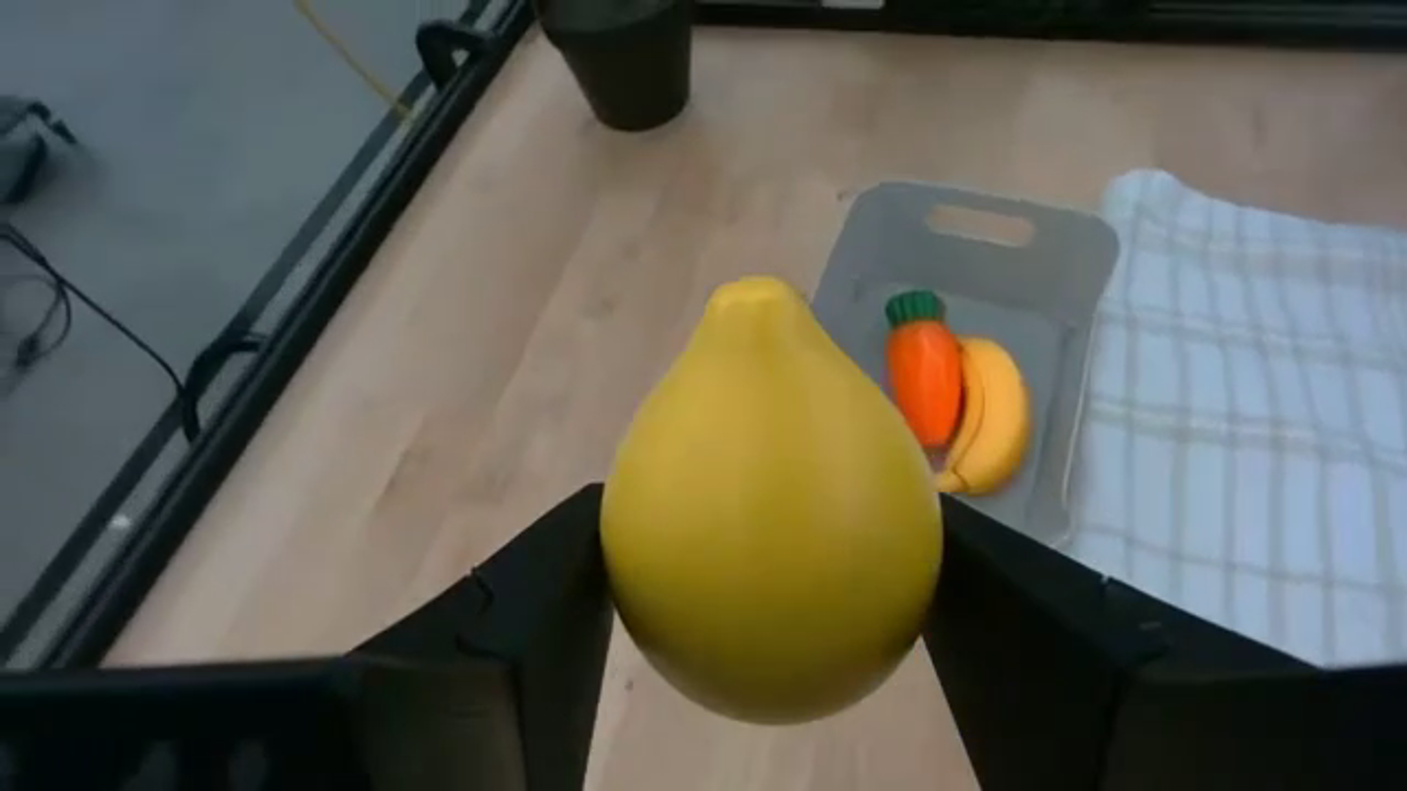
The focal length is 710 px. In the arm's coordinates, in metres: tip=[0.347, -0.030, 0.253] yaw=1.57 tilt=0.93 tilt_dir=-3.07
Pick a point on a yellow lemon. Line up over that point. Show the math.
Yellow lemon: at (770, 506)
Going straight down, the gripper lands at: (774, 525)
Error right in the picture ≈ 0.000 m
Error up in the picture ≈ -0.013 m, after correcting for the viewing angle (in raw pixels, the point is above the landing spot)
Picture right, in the arm's axes = (cos(yaw), sin(yaw)) = (cos(1.57), sin(1.57)) = (0.001, 1.000)
Picture up, in the arm's axes = (-sin(yaw), cos(yaw)) = (-1.000, 0.001)
Move = error right × picture right + error up × picture up = 0.000 × (0.001, 1.000) + (-0.013) × (-1.000, 0.001) = (0.013, 0.000) m
Goal = tip + move = (0.347, -0.030) + (0.013, 0.000) = (0.360, -0.030) m
Length of the move = √(0.013² + 0.000²) = 0.013 m
Lined up before moving (within 0.02 m)? 0.013 < 0.02, so yes
